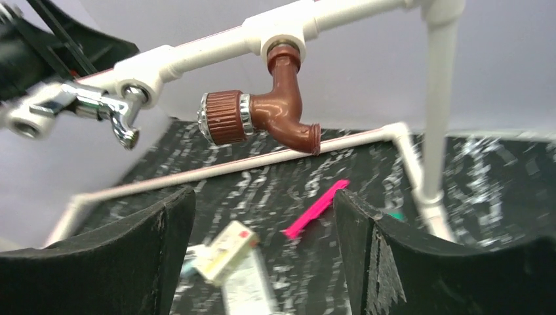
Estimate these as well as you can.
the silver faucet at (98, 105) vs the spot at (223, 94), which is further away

The silver faucet at (98, 105)

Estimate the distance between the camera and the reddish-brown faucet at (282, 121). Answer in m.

0.183 m

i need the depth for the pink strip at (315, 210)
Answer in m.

0.543 m

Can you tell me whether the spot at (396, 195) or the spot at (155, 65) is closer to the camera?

The spot at (155, 65)

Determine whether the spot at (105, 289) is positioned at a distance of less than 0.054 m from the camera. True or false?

False

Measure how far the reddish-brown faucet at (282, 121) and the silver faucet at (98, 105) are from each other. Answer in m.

0.177 m

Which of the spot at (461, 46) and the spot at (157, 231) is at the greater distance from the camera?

The spot at (461, 46)

